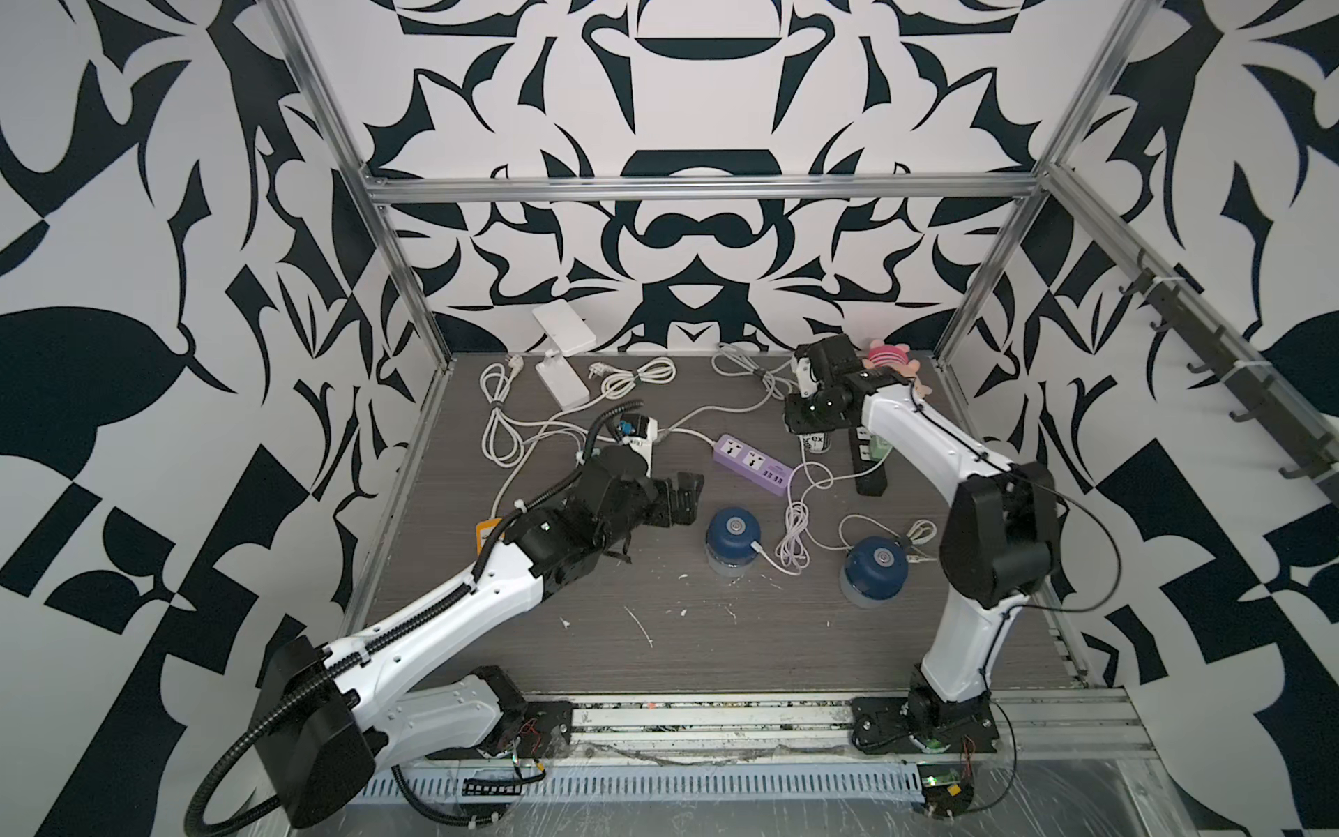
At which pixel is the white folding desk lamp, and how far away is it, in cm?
(568, 335), 91.3 cm
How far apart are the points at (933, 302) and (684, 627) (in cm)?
86.6
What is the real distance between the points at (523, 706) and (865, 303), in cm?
99.7
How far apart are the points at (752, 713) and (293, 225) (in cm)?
98.4
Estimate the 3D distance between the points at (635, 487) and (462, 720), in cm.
31.9
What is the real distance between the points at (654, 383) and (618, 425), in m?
0.501
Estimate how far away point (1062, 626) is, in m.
0.893
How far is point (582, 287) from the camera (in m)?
1.107
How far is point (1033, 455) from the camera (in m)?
0.966
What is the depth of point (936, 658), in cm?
64.6
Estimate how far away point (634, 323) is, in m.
1.196
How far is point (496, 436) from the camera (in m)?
1.065
